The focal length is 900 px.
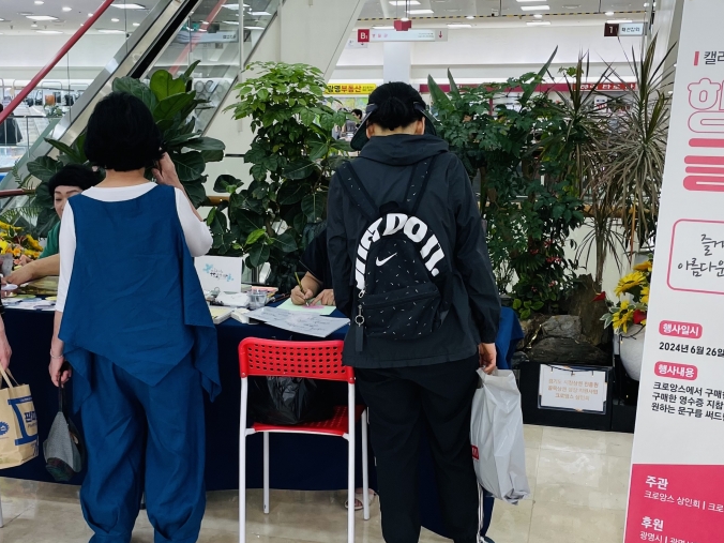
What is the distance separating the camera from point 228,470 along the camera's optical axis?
3446 millimetres

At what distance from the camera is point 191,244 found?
282 centimetres

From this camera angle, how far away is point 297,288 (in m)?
3.31

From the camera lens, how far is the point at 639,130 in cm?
440

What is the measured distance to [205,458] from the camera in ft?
10.6

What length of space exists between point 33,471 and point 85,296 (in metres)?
1.29

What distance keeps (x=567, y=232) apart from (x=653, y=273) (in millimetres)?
1810

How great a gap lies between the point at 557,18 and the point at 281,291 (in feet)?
56.5

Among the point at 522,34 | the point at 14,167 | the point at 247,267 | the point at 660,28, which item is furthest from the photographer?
the point at 522,34

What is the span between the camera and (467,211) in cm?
269

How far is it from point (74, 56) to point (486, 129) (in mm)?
3955

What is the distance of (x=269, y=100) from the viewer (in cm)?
397

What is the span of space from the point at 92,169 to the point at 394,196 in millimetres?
1567

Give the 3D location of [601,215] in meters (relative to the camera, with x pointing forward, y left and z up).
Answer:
(4.56, -1.18, 0.27)

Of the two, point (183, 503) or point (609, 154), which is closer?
point (183, 503)

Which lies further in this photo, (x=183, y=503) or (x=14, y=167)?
(x=14, y=167)

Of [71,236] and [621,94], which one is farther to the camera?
[621,94]

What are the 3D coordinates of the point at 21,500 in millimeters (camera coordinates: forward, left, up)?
(3582, 1378, -929)

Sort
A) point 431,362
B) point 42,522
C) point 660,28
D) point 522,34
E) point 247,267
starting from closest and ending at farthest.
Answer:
point 431,362 < point 42,522 < point 247,267 < point 660,28 < point 522,34

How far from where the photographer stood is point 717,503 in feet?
9.45

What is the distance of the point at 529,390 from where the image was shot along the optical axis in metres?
4.54

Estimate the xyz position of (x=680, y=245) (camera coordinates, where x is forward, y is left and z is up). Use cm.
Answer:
(282, -97, 8)

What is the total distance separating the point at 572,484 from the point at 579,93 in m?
1.90
